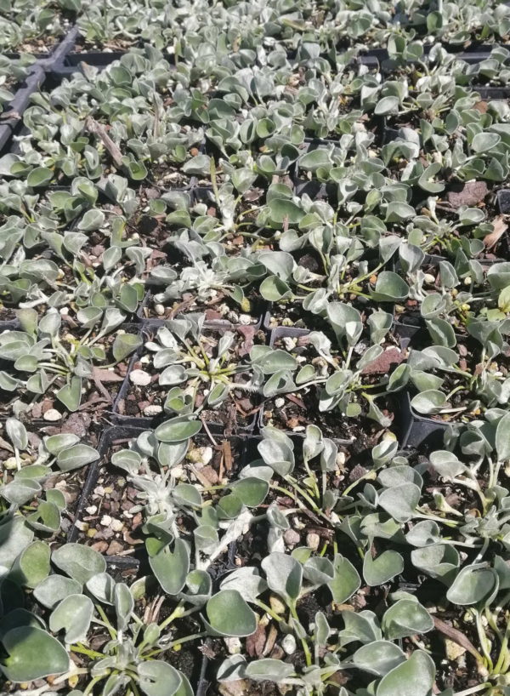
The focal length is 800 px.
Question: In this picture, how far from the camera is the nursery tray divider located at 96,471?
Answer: 30.7 cm

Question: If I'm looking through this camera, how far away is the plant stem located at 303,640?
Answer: 25.8 cm

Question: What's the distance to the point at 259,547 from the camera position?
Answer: 28.5 cm

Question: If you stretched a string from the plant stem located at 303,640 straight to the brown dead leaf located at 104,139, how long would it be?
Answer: 26.5 cm

